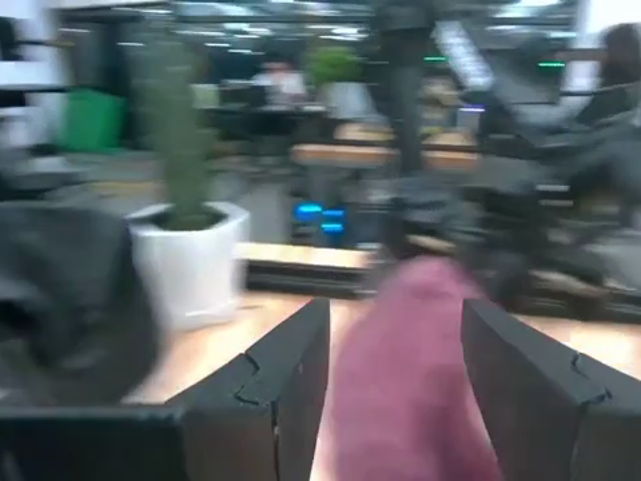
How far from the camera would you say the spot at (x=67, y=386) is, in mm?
About 382 millimeters.

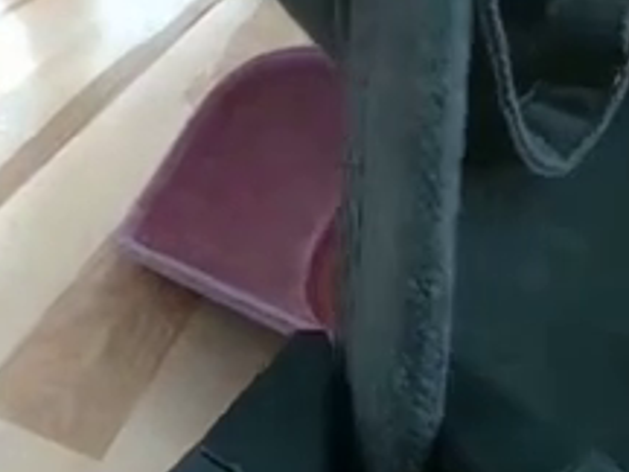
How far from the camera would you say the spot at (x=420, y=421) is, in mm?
About 84 millimeters.

